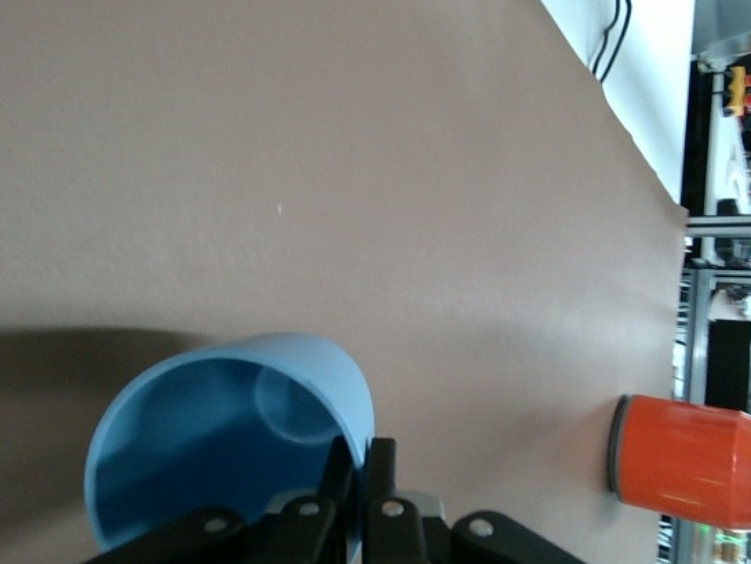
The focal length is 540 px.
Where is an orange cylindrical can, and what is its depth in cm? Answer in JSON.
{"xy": [685, 461], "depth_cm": 78.0}
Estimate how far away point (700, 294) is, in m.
1.813
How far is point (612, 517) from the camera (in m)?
0.882
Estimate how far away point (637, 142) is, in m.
0.917
